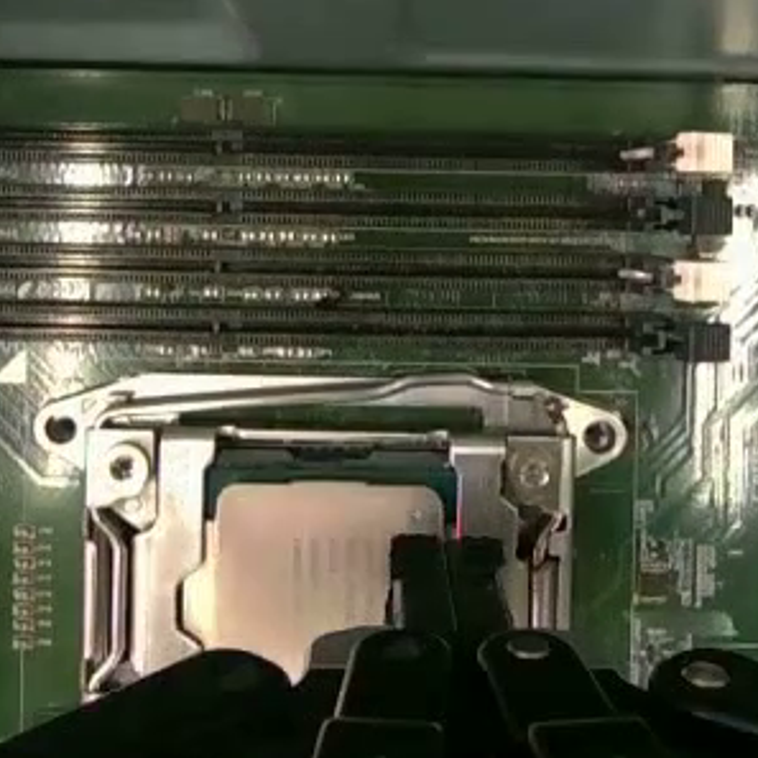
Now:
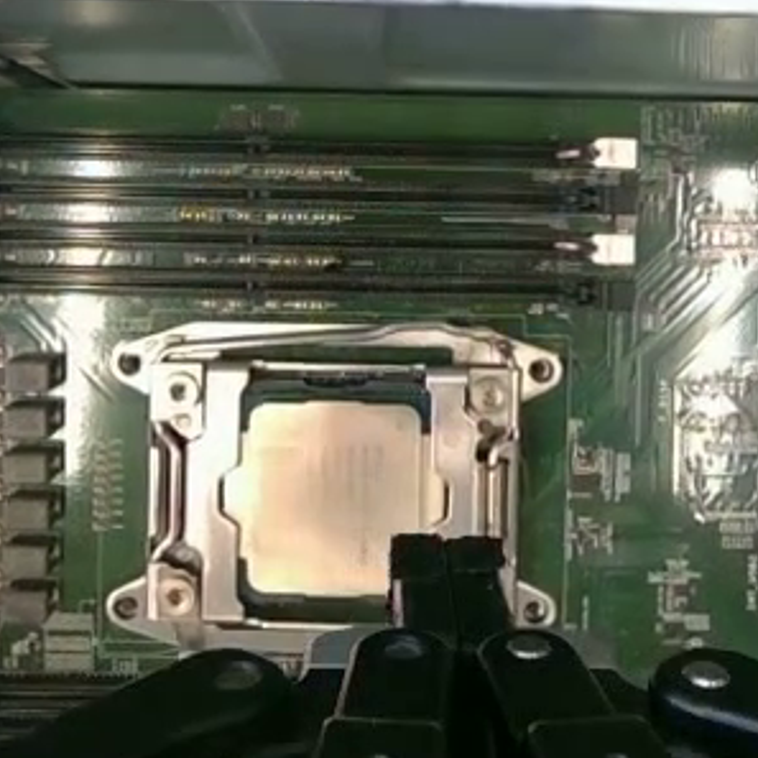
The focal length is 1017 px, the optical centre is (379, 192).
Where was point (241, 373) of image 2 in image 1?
[205, 443]
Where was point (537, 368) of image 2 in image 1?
[594, 434]
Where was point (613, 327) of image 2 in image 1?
[694, 381]
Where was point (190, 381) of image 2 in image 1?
[138, 453]
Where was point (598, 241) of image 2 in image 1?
[679, 269]
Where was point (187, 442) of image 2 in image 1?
[135, 534]
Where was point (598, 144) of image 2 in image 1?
[679, 140]
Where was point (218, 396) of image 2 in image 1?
[175, 473]
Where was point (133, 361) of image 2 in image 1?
[65, 426]
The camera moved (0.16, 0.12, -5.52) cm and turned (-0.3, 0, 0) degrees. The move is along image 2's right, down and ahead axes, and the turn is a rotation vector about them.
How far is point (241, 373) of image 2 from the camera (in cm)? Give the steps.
Match in image 1: (205, 443)
Lens distortion: small
Corrected for the turn = (205, 443) rotated by (0.3, 0, 0) degrees = (205, 437)
Shift in y = 437 - 373 = 64 px
Pixels from centre = 437 - 192 = 245 px
Depth = (focal length × move down - pixels from centre × move ahead) / shift = (1017 × 0.12 - 245 × (-5.52)) / 64 = (122.04 - (-1352.4)) / 64 = 1474.44 / 64 = 23.0 cm
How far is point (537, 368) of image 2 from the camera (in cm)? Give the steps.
Match in image 1: (594, 434)
Lens distortion: small
Corrected for the turn = (594, 434) rotated by (0.3, 0, 0) degrees = (594, 428)
Shift in y = 428 - 368 = 60 px
Pixels from centre = 428 - 192 = 236 px
Depth = (focal length × move down - pixels from centre × move ahead) / shift = (1017 × 0.12 - 236 × (-5.52)) / 60 = (122.04 - (-1302.72)) / 60 = 1424.76 / 60 = 23.7 cm
